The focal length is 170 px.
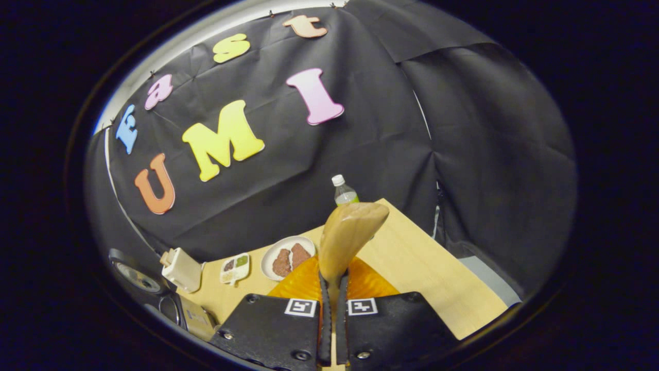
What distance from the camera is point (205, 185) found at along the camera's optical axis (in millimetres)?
585

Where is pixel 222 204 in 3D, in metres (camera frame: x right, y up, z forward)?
(-0.490, -0.080, 0.624)

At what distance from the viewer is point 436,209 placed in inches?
34.56

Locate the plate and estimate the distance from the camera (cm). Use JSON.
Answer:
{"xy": [270, 259], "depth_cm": 48.7}

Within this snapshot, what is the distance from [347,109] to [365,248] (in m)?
0.613

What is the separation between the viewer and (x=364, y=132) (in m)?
0.670

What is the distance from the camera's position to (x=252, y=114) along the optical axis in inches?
22.38

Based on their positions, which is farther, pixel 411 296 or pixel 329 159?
pixel 329 159

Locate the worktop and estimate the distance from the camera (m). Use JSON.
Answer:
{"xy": [427, 268], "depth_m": 0.284}

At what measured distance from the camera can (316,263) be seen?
123 millimetres

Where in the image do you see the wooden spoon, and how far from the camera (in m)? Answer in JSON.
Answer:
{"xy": [349, 229], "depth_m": 0.083}

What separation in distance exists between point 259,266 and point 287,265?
134mm

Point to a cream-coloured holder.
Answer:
(181,269)

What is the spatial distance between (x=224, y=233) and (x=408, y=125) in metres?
1.065

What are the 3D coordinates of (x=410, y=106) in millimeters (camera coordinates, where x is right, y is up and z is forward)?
(390, 455, 639)

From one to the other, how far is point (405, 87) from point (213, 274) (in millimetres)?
1328

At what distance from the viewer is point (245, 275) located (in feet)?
1.437

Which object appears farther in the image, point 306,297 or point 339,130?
point 339,130

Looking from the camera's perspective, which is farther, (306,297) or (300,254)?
(300,254)

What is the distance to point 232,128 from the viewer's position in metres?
0.565

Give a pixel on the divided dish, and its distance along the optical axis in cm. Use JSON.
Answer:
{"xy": [235, 268], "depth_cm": 48.0}

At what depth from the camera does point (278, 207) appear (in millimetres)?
694
